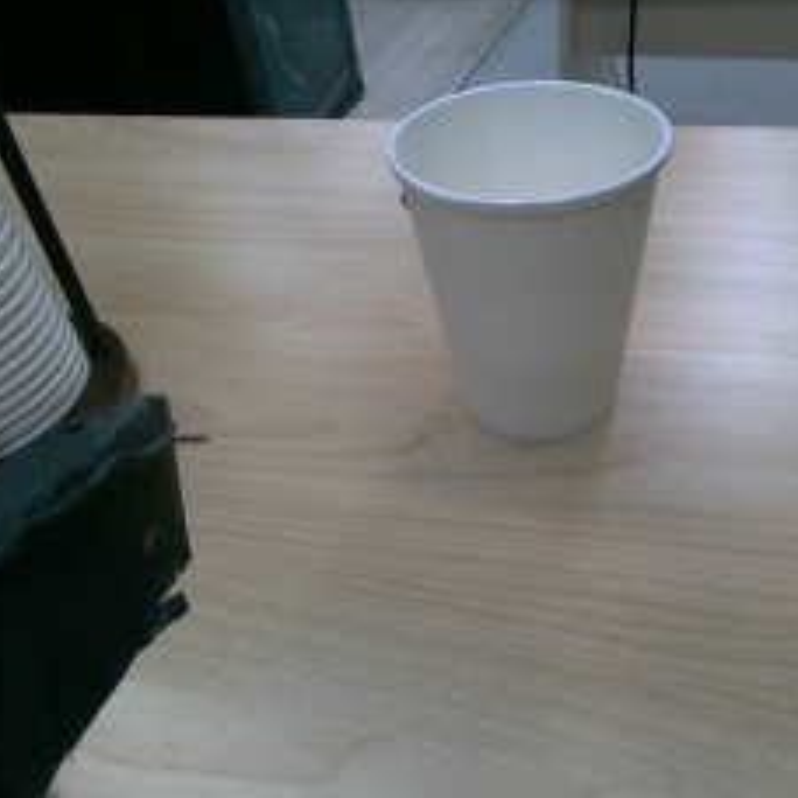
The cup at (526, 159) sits 239 millimetres from the camera.
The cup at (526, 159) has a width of 61 millimetres.
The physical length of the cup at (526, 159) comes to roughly 104 millimetres.
